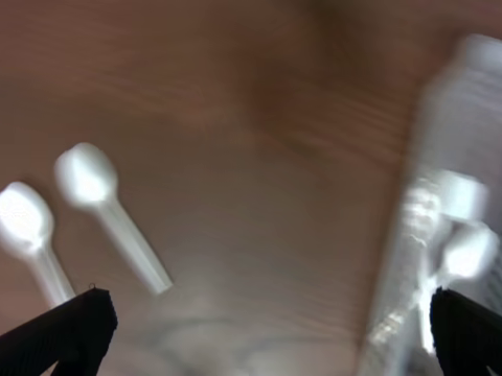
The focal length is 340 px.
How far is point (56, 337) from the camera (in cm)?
7.4
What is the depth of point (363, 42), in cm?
35.4
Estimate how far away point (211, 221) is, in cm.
34.0
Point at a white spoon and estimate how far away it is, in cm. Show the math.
Position in the image: (85, 170)
Edge pixels: (69, 151), (159, 292)
Apparent size = √((159 − 69)² + (292 − 151)²) = 167 px
Physical size ≈ 16.7 cm
Distance from the camera = focal length × physical size ÷ apparent size = 340 × 16.7 ÷ 167 = 34.0 cm
